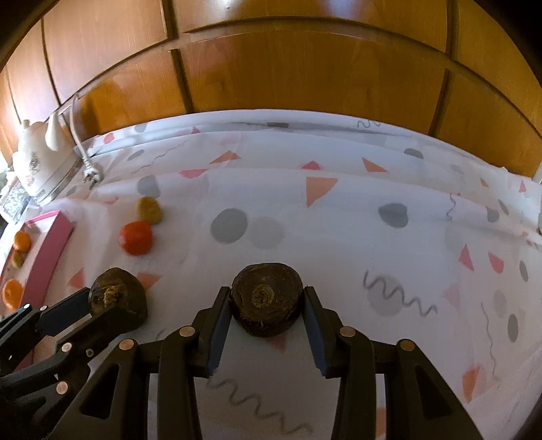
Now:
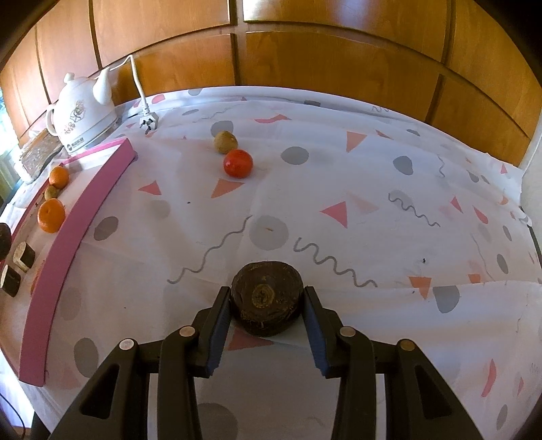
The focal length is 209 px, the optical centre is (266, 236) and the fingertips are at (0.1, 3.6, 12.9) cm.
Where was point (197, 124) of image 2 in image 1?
[132, 178]
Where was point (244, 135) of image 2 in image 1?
[173, 199]
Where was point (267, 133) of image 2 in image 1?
[198, 192]
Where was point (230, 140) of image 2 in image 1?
[146, 212]
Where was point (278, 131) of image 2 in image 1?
[213, 188]
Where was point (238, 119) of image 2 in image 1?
[168, 173]
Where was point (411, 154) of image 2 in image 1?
[407, 197]
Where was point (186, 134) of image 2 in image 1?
[117, 195]
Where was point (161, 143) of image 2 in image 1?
[95, 207]
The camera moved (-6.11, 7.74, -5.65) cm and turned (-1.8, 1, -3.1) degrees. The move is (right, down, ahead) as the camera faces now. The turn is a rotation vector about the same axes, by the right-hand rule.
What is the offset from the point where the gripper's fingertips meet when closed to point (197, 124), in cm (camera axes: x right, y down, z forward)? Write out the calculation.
In image 1: (132, 178)
Lens distortion: too large to triangulate
Estimated depth ~ 24.3 cm
Right of the camera ~ -9.2 cm
Down from the camera ~ -15.1 cm
From the fingertips = (right, down, depth) - fingertips = (-9.2, -15.1, 24.3) - (0.1, 3.6, 12.9) = (-9.3, -18.7, 11.4) cm
Would closing now pinch that exact spot? no
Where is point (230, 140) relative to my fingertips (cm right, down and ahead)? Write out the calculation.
In image 1: (146, 212)
Lens distortion: too large to triangulate
Estimated depth ~ 20.7 cm
Right of the camera ~ -3.9 cm
Down from the camera ~ -10.3 cm
From the fingertips = (right, down, depth) - fingertips = (-3.9, -10.3, 20.7) - (0.1, 3.6, 12.9) = (-4.0, -13.9, 7.8) cm
Would closing now pinch that exact spot? no
